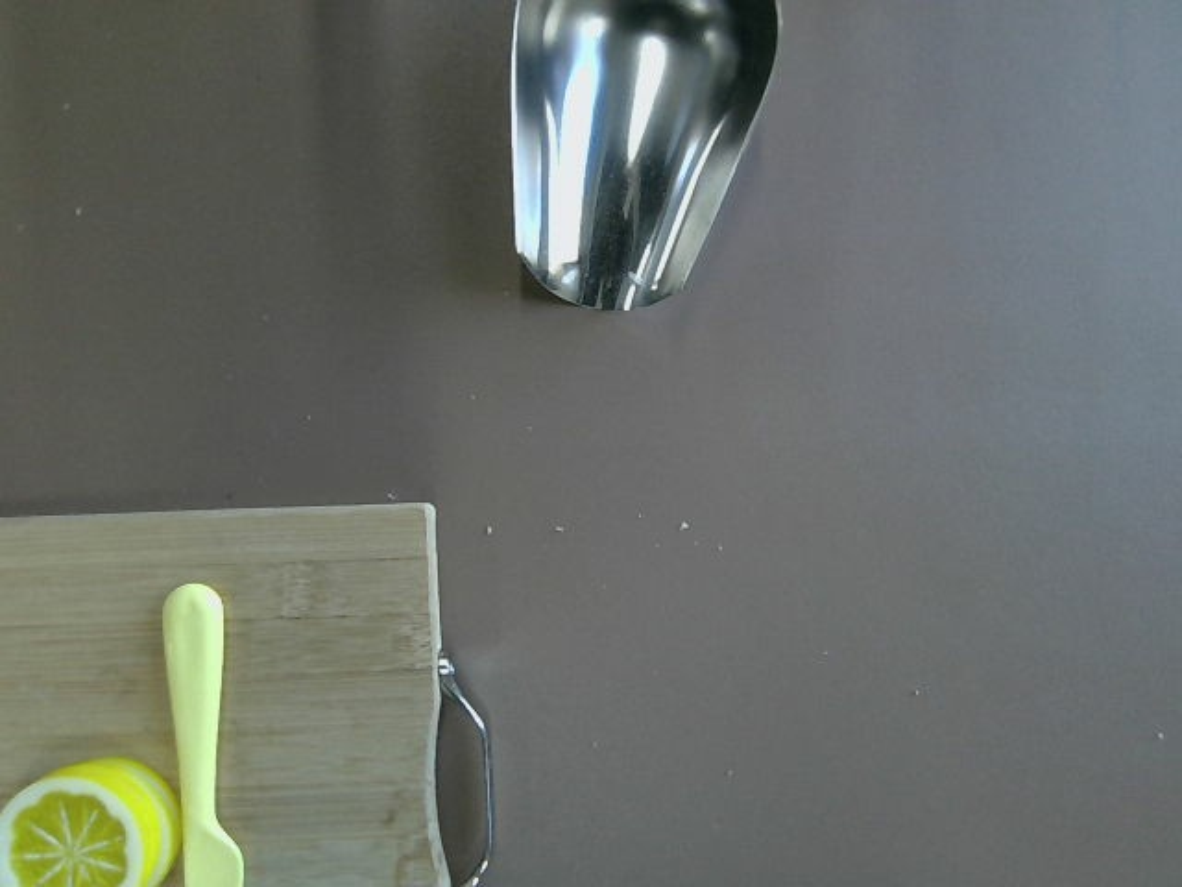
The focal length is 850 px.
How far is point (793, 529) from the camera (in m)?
0.36
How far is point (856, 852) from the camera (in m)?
0.36
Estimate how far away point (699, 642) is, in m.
0.36
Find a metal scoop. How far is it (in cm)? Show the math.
Position in the image: (638, 137)
Edges: (512, 155), (741, 155)
Size in the image = 741 - 512 = 229 px
Real size ≈ 8.8 cm
Distance = focal length * real size / size in the image = 850 * 8.8 / 229 = 32.7 cm
